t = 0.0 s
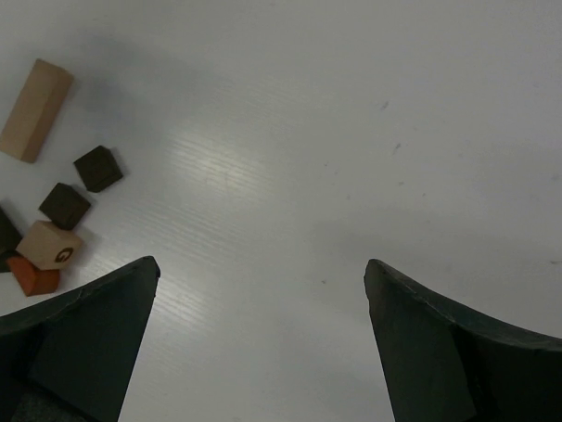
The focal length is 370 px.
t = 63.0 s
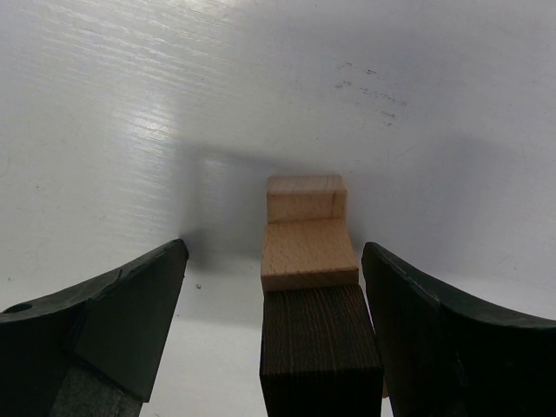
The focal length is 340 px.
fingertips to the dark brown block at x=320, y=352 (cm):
6.9
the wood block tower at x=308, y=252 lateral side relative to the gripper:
right
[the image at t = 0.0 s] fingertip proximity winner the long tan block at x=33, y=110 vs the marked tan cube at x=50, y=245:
marked tan cube
